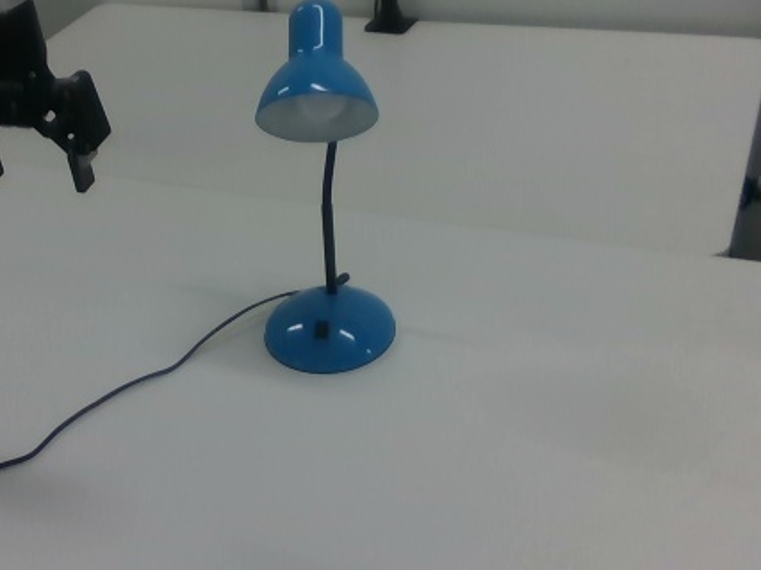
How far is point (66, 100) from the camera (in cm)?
84.2
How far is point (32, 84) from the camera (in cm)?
84.6
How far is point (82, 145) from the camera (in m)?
0.864
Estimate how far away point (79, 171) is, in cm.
88.9
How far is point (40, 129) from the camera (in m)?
0.864
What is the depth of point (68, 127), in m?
0.885
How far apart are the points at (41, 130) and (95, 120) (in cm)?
4.3
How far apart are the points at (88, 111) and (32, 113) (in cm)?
4.5
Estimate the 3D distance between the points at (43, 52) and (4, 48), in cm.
4.1
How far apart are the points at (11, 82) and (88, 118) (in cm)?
6.7
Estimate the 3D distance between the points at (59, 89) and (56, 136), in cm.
4.0
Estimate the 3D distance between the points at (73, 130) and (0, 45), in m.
0.102
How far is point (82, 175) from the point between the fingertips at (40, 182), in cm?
5.3
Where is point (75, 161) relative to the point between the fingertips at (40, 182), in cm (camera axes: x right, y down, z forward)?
3.7, -1.5, -4.3
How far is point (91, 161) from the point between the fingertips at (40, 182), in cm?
6.1
